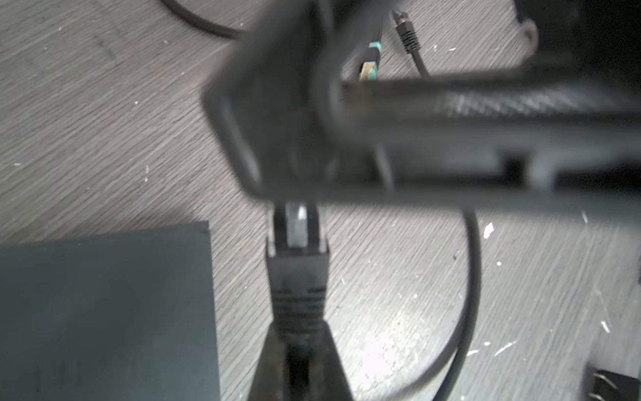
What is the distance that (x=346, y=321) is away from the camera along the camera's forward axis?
21.0 cm

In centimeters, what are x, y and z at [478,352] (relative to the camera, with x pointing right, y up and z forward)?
(10.2, -9.1, 23.8)

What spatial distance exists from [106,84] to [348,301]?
19.3 cm

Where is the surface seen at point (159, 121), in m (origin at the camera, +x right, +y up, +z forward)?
(-0.099, 0.046, 0.189)

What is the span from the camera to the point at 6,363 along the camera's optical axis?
13.0 centimetres

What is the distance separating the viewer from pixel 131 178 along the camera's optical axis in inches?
7.04

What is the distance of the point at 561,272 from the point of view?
0.275 meters

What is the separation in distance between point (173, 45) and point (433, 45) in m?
0.211

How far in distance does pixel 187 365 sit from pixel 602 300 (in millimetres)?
308

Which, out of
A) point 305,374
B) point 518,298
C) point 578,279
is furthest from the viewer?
point 578,279

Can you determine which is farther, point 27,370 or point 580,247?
point 580,247

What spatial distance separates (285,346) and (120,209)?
0.455 ft

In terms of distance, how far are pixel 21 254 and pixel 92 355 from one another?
0.169 ft

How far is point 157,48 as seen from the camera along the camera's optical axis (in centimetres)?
19.5

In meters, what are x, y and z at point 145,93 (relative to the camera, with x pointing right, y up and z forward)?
(-0.109, 0.062, 0.188)

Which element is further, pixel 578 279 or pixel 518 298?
pixel 578 279

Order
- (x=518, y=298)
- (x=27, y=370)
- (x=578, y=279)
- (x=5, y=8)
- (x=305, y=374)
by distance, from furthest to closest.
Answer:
1. (x=578, y=279)
2. (x=518, y=298)
3. (x=5, y=8)
4. (x=27, y=370)
5. (x=305, y=374)

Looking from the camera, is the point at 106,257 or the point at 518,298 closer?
the point at 106,257

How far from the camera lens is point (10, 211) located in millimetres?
157

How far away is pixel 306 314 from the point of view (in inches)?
3.22

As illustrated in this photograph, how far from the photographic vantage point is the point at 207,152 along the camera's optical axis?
19.6 centimetres

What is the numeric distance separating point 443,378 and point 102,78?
0.273 m

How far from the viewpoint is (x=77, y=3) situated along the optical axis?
182mm
